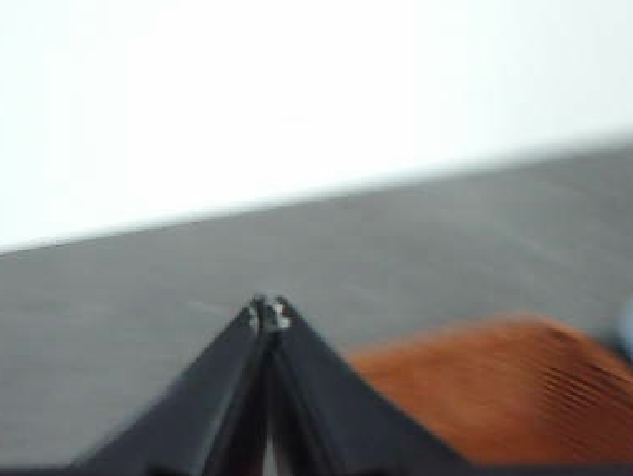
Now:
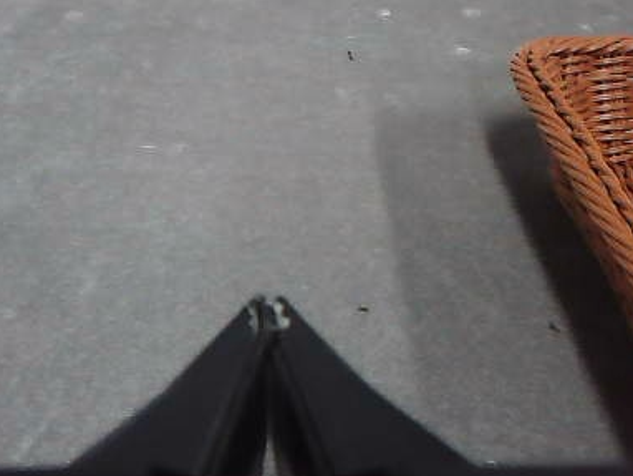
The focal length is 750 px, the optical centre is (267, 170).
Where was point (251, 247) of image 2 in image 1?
out of view
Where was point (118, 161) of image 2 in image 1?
out of view
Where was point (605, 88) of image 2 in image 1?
hidden
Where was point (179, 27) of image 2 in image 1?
[20, 361]
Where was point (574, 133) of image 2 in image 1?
hidden
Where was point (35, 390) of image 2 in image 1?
out of view
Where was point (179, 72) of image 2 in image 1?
[26, 418]
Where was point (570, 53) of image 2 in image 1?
hidden
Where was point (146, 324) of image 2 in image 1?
out of view
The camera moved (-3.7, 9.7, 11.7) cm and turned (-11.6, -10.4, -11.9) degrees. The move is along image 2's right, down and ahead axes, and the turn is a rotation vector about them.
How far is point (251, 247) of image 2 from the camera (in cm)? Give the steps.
In image 1: out of view, so can't triangulate
Depth ≈ 32.9 cm
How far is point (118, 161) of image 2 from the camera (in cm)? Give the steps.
In image 1: out of view, so can't triangulate
Depth ≈ 38.8 cm
